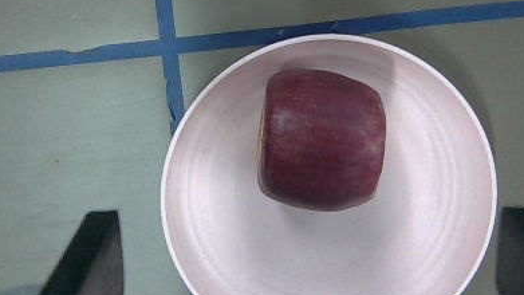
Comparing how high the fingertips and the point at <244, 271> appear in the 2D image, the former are higher.
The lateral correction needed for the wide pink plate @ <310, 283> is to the right.
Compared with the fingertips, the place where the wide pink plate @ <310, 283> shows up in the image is lower.
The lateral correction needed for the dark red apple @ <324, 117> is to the right.
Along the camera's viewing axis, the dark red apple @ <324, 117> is 31.4cm out.
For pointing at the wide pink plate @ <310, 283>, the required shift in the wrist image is down.
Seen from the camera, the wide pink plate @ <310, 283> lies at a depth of 39.8cm.
